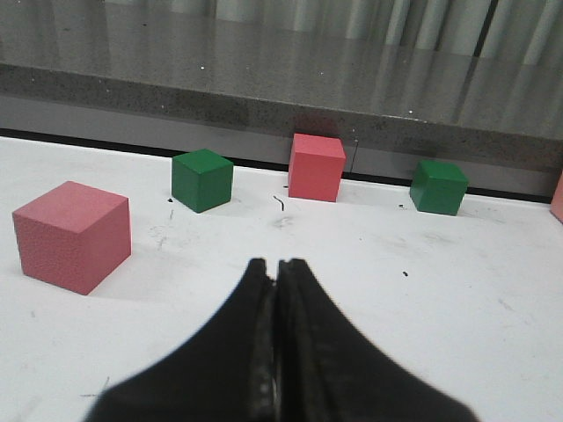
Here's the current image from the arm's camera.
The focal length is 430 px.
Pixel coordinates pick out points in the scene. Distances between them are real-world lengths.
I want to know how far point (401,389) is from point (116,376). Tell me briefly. approx 26.7 centimeters
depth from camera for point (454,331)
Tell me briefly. Around 35.9 centimeters.
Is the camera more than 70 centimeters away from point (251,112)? no
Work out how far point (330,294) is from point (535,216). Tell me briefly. It comes to 34.3 centimeters.
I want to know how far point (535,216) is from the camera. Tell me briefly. Maybe 56.2 centimeters.
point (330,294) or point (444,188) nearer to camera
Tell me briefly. Should be point (330,294).
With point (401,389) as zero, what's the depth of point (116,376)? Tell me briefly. 21.9 centimeters more distance.
